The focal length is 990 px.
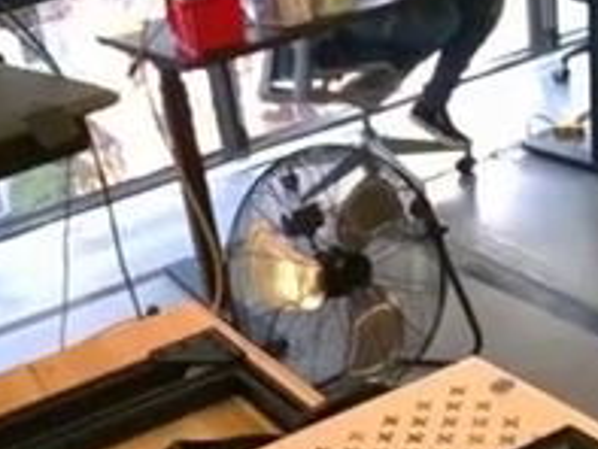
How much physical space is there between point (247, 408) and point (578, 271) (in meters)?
2.220

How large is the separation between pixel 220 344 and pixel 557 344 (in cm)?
181.7

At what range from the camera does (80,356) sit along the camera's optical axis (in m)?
0.826

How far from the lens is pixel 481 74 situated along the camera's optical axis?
4378 mm

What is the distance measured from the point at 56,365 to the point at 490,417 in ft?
1.692

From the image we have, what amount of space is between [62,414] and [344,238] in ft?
5.056

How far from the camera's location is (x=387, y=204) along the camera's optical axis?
2357 mm

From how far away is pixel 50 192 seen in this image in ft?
11.865

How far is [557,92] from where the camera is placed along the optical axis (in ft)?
13.416

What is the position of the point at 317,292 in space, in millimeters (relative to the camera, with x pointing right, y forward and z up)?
(32, 2187, -154)

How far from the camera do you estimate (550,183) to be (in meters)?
3.395

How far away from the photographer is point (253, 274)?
7.749 feet

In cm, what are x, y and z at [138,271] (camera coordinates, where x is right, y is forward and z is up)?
(-52.8, 316.4, -15.4)

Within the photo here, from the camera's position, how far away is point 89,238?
3.529 metres

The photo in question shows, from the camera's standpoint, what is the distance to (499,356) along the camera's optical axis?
96.18 inches

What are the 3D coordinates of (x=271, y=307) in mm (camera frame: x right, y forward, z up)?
(-72, 2323, -199)
